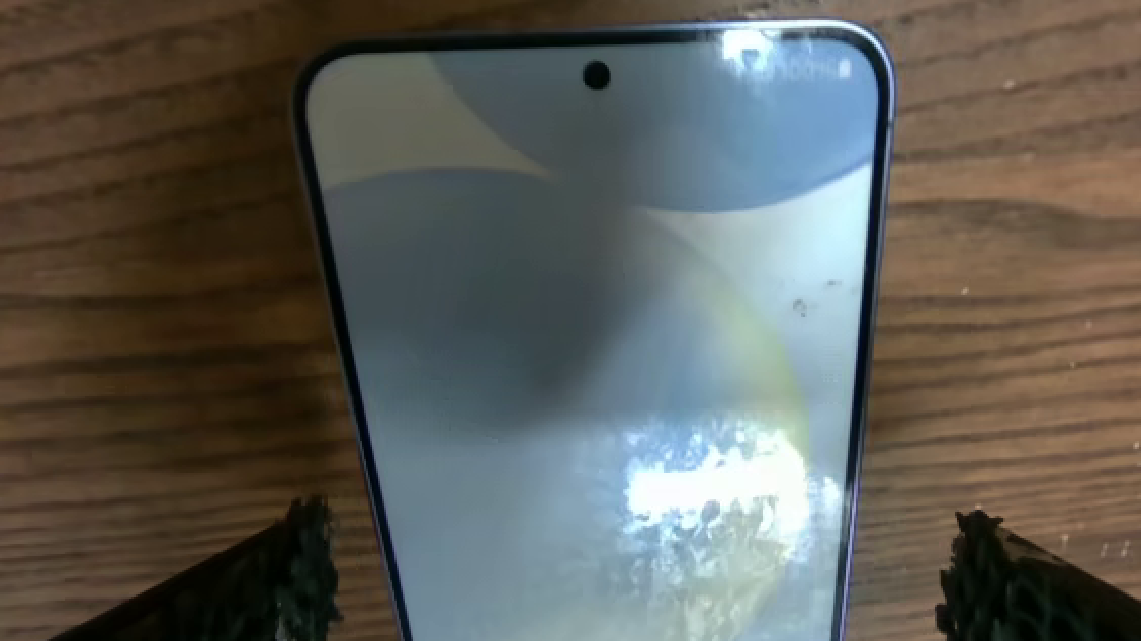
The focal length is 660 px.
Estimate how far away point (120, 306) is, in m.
0.093
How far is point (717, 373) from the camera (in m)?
0.100
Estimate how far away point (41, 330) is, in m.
0.094
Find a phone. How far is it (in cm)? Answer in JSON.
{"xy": [595, 191], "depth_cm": 9.0}
